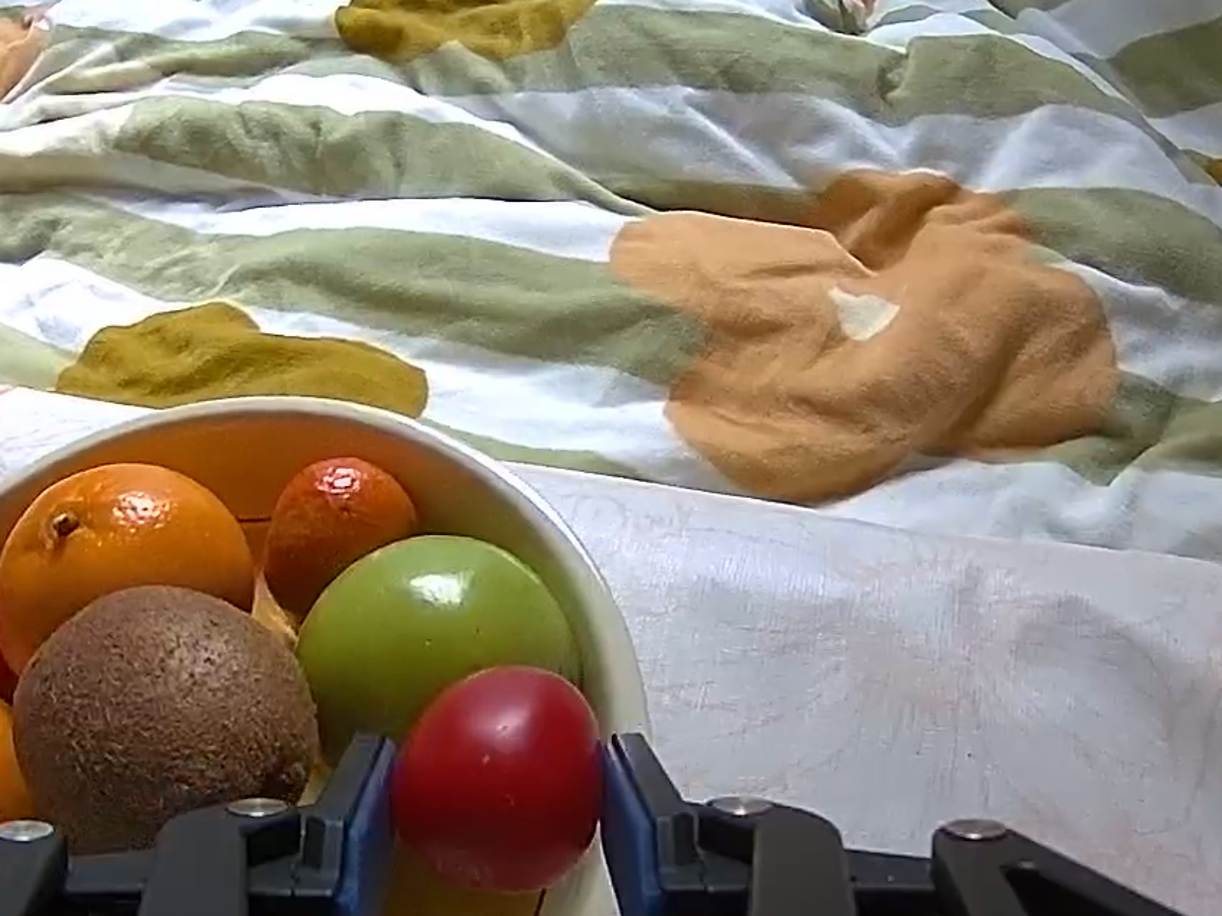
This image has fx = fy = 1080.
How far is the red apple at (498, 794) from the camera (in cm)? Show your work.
Actual span ~ 2.9 cm
Opposite edges: (498, 668), (498, 890)
Apparent span = 890 - 668 = 222 px
Distance from the camera = focal length * actual span / apparent span = 1080 * 2.9 / 222 = 14.1 cm
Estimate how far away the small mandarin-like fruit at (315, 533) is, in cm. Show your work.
Actual span ~ 3.6 cm
Opposite edges: (263, 574), (392, 475)
Apparent span = sqrt((392 - 263)**2 + (574 - 475)**2) = 163 px
Distance from the camera = focal length * actual span / apparent span = 1080 * 3.6 / 163 = 23.9 cm
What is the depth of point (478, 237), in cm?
62.8
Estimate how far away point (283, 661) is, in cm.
18.0
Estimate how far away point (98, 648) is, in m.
0.18
